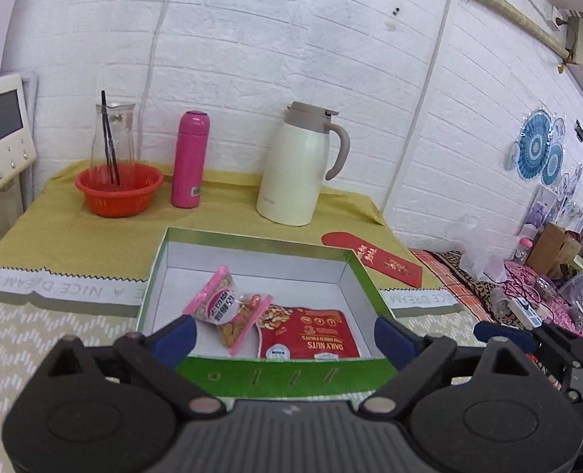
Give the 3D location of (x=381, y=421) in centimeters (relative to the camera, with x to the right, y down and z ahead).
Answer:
(2.0, 4.1, 5.5)

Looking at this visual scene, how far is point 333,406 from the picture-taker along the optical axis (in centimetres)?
5.9

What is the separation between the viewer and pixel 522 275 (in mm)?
993

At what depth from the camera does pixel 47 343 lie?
0.228 m

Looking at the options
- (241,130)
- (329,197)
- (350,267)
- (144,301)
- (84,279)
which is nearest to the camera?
(144,301)

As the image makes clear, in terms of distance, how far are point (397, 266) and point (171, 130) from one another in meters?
0.562

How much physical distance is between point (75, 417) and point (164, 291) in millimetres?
340

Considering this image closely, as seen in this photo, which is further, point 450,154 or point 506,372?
point 450,154

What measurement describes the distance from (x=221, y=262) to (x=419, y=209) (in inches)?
26.98

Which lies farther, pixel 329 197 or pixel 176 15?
pixel 329 197

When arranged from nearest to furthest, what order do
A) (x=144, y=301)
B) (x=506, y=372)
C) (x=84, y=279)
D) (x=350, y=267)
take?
(x=506, y=372)
(x=144, y=301)
(x=84, y=279)
(x=350, y=267)

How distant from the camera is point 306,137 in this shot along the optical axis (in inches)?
22.21

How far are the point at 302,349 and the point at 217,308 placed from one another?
10.7 cm

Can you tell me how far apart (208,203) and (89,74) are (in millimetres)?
415

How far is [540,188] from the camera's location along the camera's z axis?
1.002m

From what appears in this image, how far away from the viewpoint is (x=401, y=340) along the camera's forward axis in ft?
0.354

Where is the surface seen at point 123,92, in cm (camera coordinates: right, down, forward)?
(-35.7, -31.1, 50.9)

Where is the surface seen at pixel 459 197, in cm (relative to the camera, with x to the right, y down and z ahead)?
(56.8, -13.5, 89.5)

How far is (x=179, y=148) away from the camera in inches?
21.13

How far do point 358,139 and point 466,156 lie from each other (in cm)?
40.5

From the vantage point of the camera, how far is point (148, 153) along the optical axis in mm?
594

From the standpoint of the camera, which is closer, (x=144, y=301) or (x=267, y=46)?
(x=144, y=301)

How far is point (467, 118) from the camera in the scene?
746 mm
